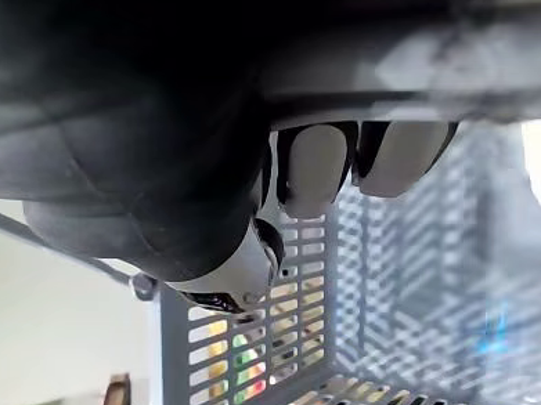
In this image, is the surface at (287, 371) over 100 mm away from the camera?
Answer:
yes
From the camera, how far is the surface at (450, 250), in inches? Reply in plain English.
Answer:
The camera is separated from the surface at (450, 250) by 13.0 in.
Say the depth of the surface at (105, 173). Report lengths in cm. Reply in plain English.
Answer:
The surface at (105, 173) sits 5.9 cm from the camera.
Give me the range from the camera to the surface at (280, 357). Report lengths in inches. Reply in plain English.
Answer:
The z-distance from the camera to the surface at (280, 357) is 13.7 in.
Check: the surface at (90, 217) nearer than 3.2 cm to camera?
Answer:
no
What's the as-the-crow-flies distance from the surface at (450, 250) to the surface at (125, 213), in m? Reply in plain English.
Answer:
A string stretched from the surface at (450, 250) to the surface at (125, 213) would measure 0.308 m.
